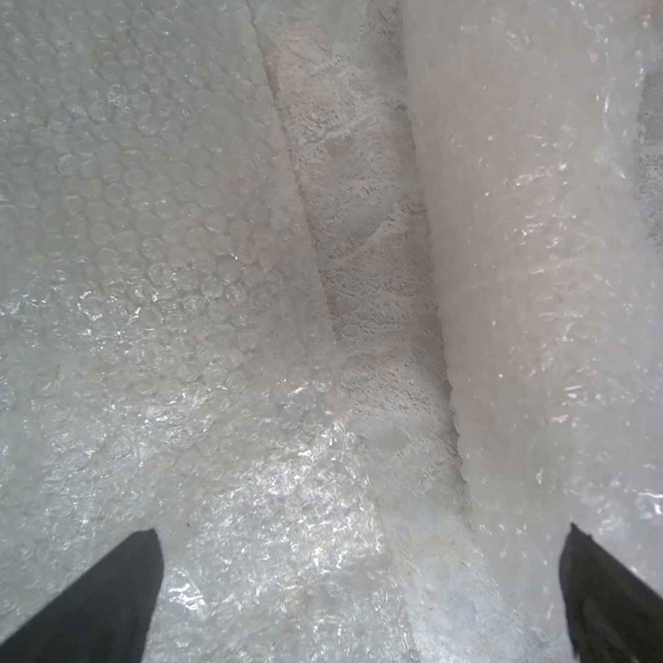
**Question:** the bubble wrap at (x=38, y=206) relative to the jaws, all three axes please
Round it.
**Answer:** left: 14cm, then up: 4cm, then forward: 11cm

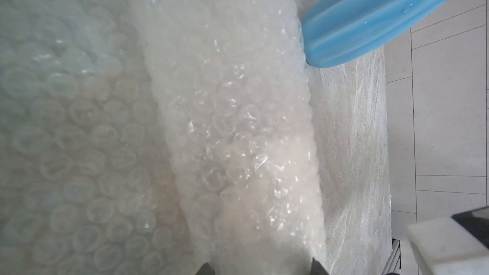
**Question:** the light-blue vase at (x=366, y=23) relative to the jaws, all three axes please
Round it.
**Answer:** right: 8cm, then up: 11cm, then forward: 12cm

